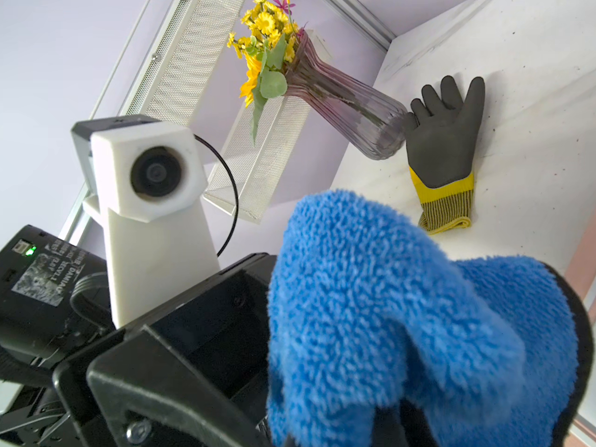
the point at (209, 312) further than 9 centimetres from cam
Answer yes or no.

Yes.

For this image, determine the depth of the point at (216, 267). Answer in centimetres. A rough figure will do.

18 centimetres.

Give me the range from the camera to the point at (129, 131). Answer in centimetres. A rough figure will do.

14 centimetres.

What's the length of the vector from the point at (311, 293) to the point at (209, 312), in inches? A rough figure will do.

3 inches.

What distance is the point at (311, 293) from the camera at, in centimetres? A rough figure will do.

8 centimetres.

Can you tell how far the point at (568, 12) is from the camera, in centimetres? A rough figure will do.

30 centimetres.

